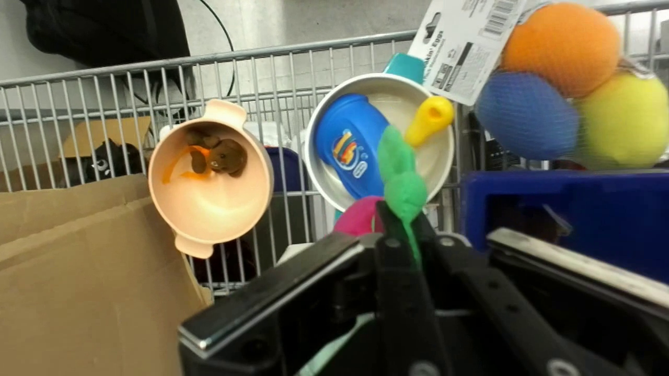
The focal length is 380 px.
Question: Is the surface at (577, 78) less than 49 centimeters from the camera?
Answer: yes

